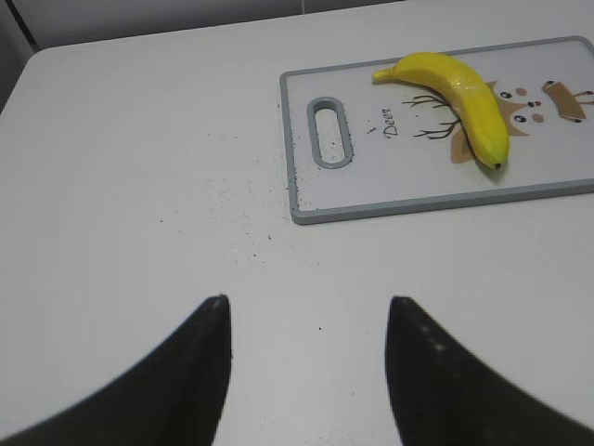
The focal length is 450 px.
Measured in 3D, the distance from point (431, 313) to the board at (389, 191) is 124 mm.
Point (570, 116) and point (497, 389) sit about 464 mm from each other.
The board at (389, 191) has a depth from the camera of 428 mm.
